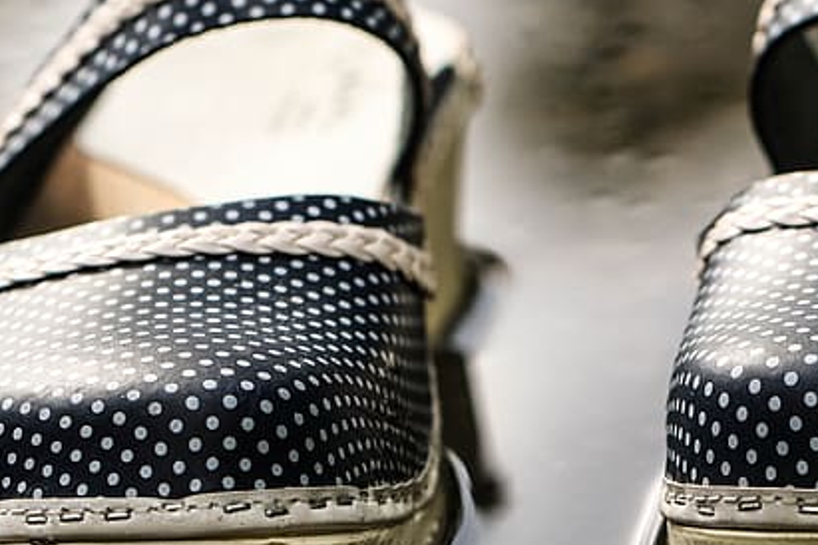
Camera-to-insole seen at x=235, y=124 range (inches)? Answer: 29.1
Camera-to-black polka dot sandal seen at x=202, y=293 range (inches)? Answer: 23.7
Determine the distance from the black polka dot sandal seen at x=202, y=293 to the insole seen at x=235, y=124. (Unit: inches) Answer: 5.7
